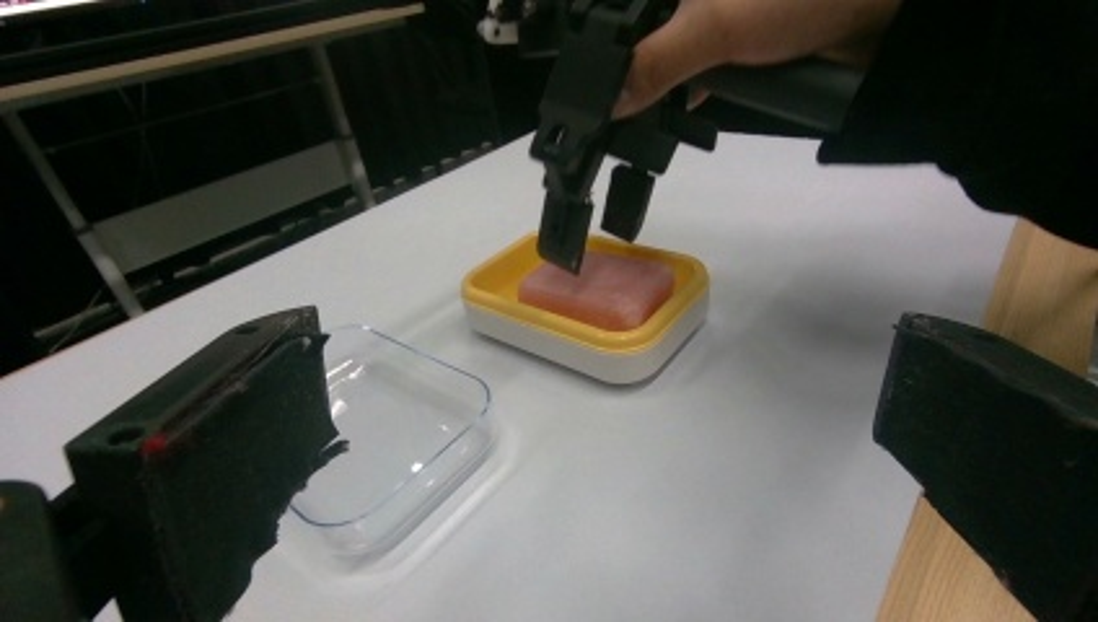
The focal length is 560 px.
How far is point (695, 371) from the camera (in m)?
0.297
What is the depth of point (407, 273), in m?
0.436
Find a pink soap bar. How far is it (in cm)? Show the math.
Position in the image: (620, 291)
Opposite edges: (525, 279), (666, 300)
Apparent span = √((666 - 525)² + (300 - 279)²) = 143 px
Physical span ≈ 7.9 cm
Depth = focal length · physical span / apparent span = 560 · 7.9 / 143 = 30.9 cm
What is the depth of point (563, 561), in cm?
21.6
